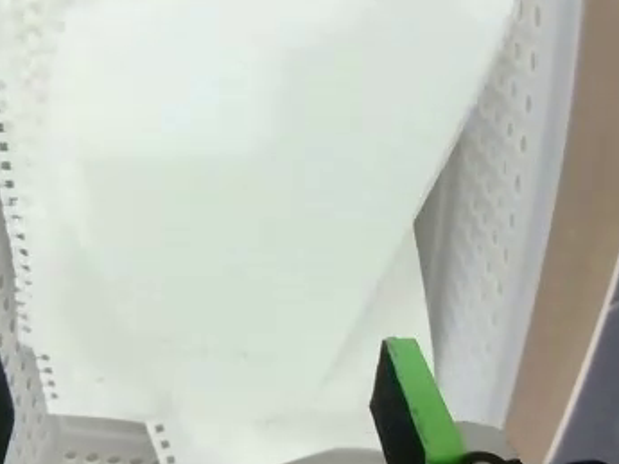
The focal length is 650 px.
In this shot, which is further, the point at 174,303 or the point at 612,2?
the point at 174,303

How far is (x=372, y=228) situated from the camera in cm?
25.3

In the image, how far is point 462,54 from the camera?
0.220 meters

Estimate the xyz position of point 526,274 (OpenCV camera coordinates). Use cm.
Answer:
(6.3, 1.3, 18.3)

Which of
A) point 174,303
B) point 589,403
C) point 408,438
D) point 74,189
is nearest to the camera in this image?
point 408,438

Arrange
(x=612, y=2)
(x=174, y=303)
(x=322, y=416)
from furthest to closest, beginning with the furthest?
(x=322, y=416)
(x=174, y=303)
(x=612, y=2)

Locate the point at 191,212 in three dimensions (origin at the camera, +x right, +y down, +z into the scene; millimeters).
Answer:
(-46, -8, 251)

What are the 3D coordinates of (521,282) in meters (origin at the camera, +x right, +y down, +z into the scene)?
(0.062, 0.015, 0.184)

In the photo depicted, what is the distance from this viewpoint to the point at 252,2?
0.212m

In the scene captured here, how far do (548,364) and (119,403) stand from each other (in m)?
0.208

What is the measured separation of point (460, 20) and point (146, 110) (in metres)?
0.118

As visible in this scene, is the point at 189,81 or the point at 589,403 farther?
the point at 589,403

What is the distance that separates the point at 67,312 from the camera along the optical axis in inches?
10.93

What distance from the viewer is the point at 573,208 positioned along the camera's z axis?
25.5 centimetres

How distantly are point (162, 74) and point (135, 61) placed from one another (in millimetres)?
11

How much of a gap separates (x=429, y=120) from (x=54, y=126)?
142 mm

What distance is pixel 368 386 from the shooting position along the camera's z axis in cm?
29.0

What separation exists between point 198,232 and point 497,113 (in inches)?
4.91

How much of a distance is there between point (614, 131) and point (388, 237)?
3.97 inches

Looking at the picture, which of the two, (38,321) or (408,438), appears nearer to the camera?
(408,438)

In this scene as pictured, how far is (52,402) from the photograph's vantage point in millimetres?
305

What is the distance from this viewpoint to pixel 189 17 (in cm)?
21.4

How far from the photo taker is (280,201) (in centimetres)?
24.8
